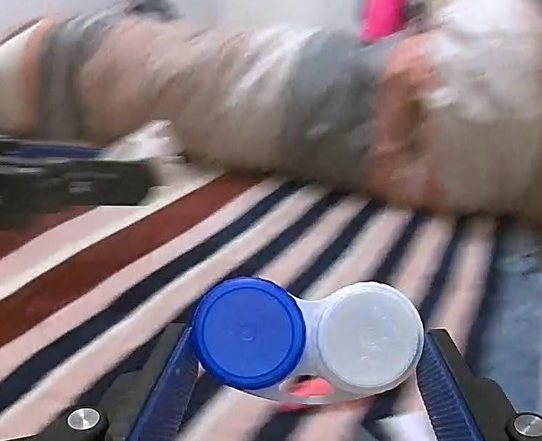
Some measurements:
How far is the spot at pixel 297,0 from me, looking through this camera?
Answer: Around 3140 mm
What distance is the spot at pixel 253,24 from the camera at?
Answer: Around 3402 mm
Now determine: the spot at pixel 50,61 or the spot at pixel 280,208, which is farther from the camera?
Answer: The spot at pixel 50,61
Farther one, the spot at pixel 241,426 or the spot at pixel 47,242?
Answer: The spot at pixel 47,242
